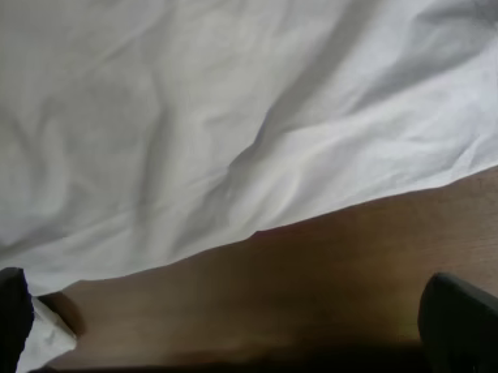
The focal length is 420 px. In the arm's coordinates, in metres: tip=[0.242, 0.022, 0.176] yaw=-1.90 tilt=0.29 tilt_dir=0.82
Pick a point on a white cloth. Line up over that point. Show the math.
White cloth: at (129, 80)
Spot straight below the gripper: (306, 106)
Error right in the picture ≈ -0.119 m
Error up in the picture ≈ 0.011 m
Picture right, in the arm's axes = (cos(yaw), sin(yaw)) = (cos(-1.90), sin(-1.90)) = (-0.323, -0.946)
Picture up, in the arm's axes = (-sin(yaw), cos(yaw)) = (0.946, -0.323)
Move = error right × picture right + error up × picture up = -0.119 × (-0.323, -0.946) + 0.011 × (0.946, -0.323) = (0.049, 0.109) m
Goal = tip + move = (0.242, 0.022) + (0.049, 0.109) = (0.291, 0.131) m
Distance to move = √(0.049² + 0.109²) = 0.120 m
Lined up to begin with (within 0.02 m)? 0.120 ≥ 0.02, so no
